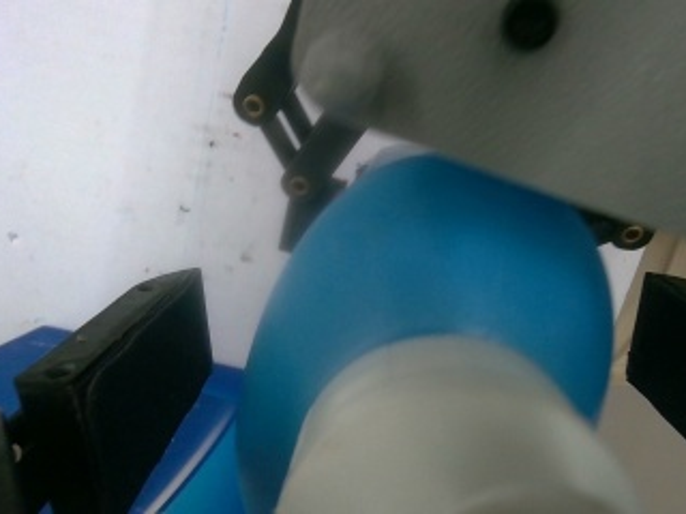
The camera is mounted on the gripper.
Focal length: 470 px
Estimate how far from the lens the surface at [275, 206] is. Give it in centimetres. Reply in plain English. The range from the camera to the surface at [275, 206] is 30.8 cm.
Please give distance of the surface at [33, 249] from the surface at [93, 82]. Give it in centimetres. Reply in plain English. The surface at [93, 82] lies at a distance from the surface at [33, 249] of about 11.7 cm.
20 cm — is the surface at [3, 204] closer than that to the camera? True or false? False.
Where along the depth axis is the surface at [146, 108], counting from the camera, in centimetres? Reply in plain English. From where the picture was taken, the surface at [146, 108] is about 29.8 cm away.
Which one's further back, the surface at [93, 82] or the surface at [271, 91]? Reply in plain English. For the surface at [93, 82] versus the surface at [271, 91], the deeper object is the surface at [93, 82].
